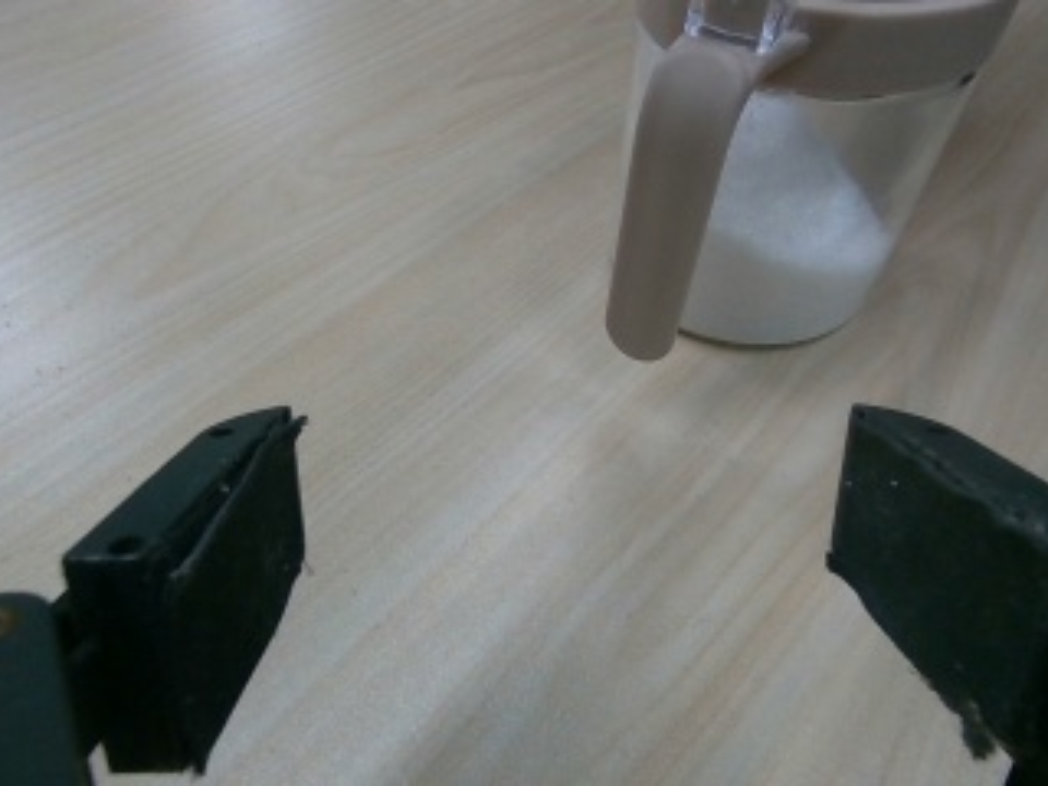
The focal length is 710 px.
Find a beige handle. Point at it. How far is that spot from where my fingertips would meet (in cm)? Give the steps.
Where the fingertips would meet: pixel (574, 440), depth ≈ 11.4 cm
Beige handle: pixel (709, 73), depth ≈ 12.6 cm
Ahead = object depth − fingertip depth = 12.6 − 11.4 = 1.2 cm
Right of the fingertips ≈ 2.5 cm
Down from the fingertips ≈ -6.5 cm
Total distance = √(ahead² + right² + down²) = √(1.2² + 2.5² + (-6.5)²) = 7.1 cm
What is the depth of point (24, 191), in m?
0.26
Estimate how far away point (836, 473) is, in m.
0.18
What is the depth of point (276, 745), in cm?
13.7
